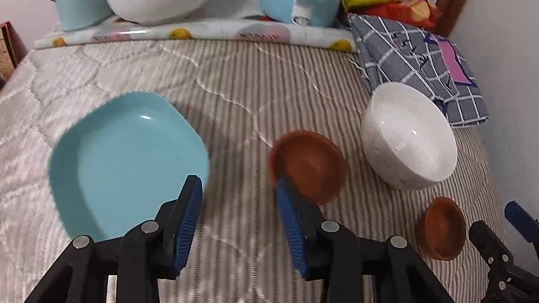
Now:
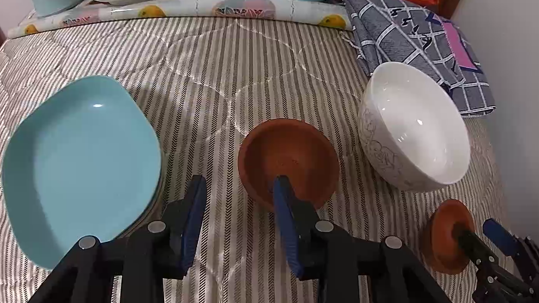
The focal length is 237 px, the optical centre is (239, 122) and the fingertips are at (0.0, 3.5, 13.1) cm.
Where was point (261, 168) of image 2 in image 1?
[283, 172]
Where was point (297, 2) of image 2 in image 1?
[309, 29]
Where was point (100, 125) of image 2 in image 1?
[145, 134]
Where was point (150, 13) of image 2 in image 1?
[179, 35]
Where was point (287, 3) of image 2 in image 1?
[301, 29]
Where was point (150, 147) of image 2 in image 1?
[199, 153]
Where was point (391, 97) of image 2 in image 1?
[389, 113]
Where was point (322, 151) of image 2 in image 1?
[332, 157]
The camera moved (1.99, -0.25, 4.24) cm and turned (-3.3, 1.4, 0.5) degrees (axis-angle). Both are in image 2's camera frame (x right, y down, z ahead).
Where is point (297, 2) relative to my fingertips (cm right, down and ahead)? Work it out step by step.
In image 1: (309, 29)
Lens distortion: too large to triangulate
Estimated depth ≈ 27.8 cm
Right of the camera ≈ 7.6 cm
Down from the camera ≈ -15.8 cm
Offset = (right, down, depth) − fingertips = (7.6, -15.8, 27.8) − (0.0, 3.5, 13.1) = (7.6, -19.3, 14.7) cm
Would the fingertips close on that exact spot? no
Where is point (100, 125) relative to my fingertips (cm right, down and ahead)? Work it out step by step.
In image 1: (145, 134)
Lens distortion: too large to triangulate
Estimated depth ≈ 17.8 cm
Right of the camera ≈ -12.0 cm
Down from the camera ≈ 0.2 cm
Offset = (right, down, depth) − fingertips = (-12.0, 0.2, 17.8) − (0.0, 3.5, 13.1) = (-12.0, -3.3, 4.7) cm
Would the fingertips close on that exact spot? no
